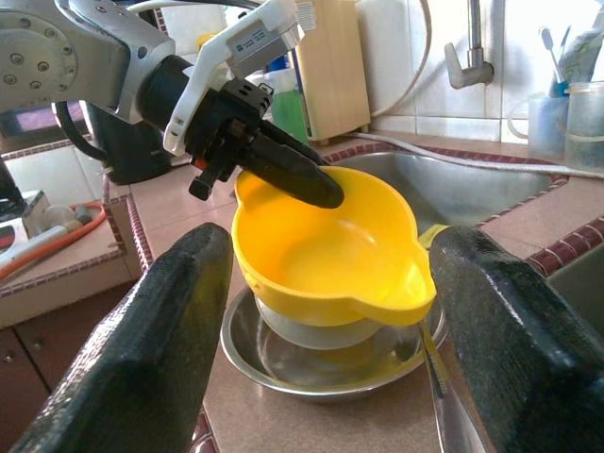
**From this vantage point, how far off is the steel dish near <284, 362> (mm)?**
Around 249 mm.

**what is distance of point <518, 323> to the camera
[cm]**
Around 6.1 cm.

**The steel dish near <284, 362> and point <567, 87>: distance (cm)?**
Around 45.8 cm.

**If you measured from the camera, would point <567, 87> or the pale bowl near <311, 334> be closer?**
The pale bowl near <311, 334>.

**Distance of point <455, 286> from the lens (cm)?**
Around 8.4 cm.

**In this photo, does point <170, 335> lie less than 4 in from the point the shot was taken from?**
Yes.

